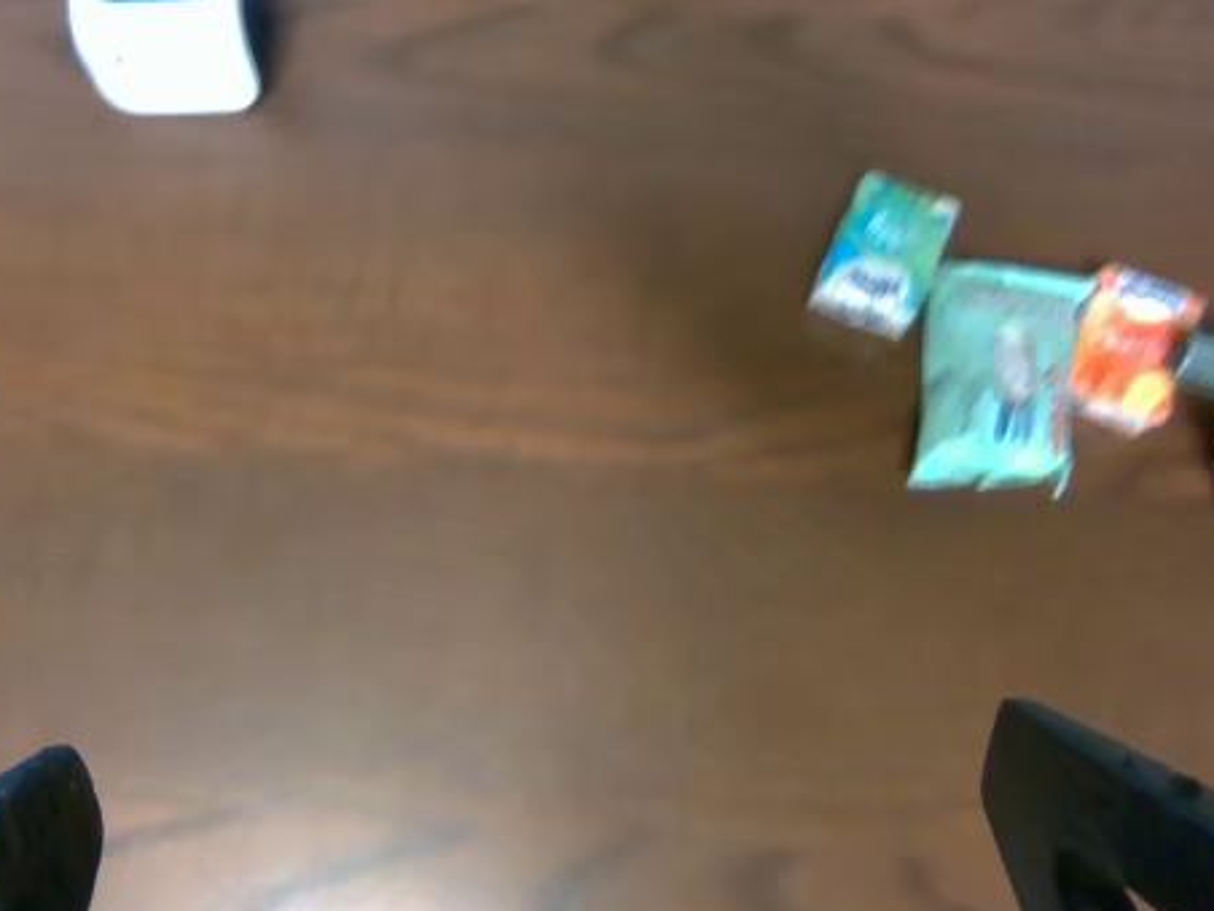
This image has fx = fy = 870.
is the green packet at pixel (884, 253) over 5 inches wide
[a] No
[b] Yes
a

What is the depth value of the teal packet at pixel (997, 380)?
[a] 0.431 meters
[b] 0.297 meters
a

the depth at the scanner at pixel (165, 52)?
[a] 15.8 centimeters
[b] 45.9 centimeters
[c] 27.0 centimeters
b

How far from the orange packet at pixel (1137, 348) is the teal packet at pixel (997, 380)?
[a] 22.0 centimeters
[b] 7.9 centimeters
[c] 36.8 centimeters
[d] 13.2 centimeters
b

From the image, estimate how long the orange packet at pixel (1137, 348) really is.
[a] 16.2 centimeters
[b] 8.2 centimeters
b

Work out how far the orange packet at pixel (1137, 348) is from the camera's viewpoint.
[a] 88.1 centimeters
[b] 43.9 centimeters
b

